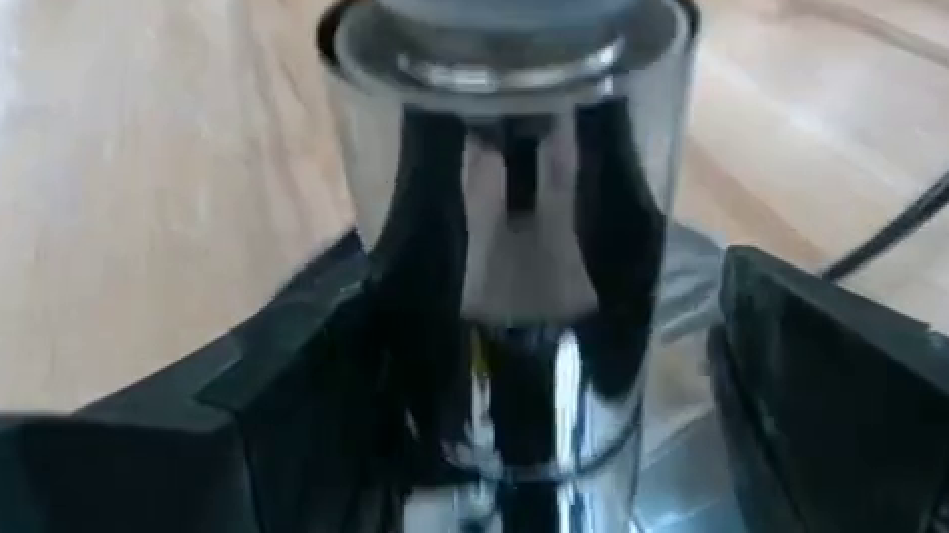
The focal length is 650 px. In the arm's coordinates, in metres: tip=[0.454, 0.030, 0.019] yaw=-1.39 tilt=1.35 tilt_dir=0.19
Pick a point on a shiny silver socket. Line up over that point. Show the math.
Shiny silver socket: at (511, 133)
Spot straight below the gripper: (565, 398)
Offset right in the image ≈ -0.006 m
Offset up in the image ≈ -0.027 m (measured in the arm's xy plane; from this camera angle, the point appears above the landing spot)
Image right, in the arm's axes = (cos(yaw), sin(yaw)) = (cos(-1.39), sin(-1.39)) = (0.180, -0.984)
Image up, in the arm's axes = (-sin(yaw), cos(yaw)) = (0.984, 0.180)
Move = offset right * image right + offset up * image up = -0.006 * (0.180, -0.984) + (-0.027) * (0.984, 0.180) = (-0.028, 0.001) m
Goal = tip + move = (0.454, 0.030) + (-0.028, 0.001) = (0.426, 0.031) m
Distance to move = sqrt((-0.028)^2 + 0.001^2) = 0.028 m
Lined up before moving (within 0.02 m)? 0.028 >= 0.02, so no
